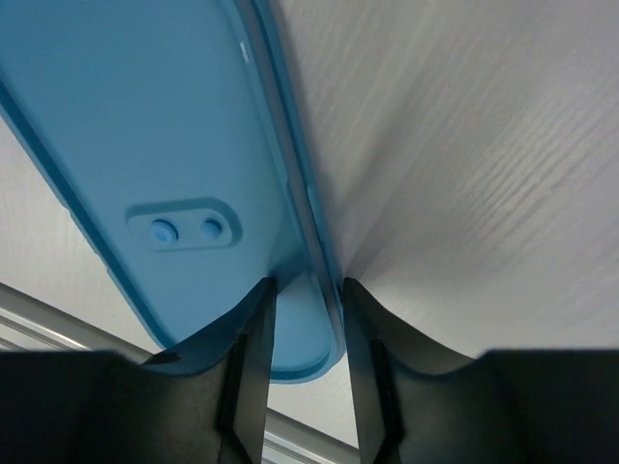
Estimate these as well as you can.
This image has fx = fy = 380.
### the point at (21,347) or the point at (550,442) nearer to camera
That's the point at (550,442).

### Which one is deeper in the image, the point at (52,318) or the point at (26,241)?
That would be the point at (52,318).

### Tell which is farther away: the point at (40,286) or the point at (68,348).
The point at (68,348) is more distant.

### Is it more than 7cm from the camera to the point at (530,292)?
yep

